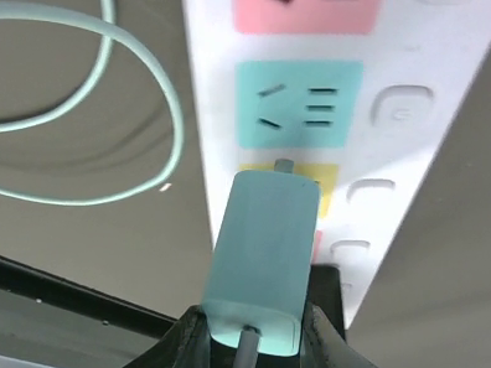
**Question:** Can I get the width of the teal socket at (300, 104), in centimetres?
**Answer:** 3.4

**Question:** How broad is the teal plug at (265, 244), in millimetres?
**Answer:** 26

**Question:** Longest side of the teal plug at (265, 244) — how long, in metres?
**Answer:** 0.043

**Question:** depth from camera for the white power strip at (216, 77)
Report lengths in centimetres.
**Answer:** 13.1

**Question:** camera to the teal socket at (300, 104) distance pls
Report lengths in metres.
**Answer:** 0.140

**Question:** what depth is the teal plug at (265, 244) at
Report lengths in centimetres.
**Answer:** 12.7

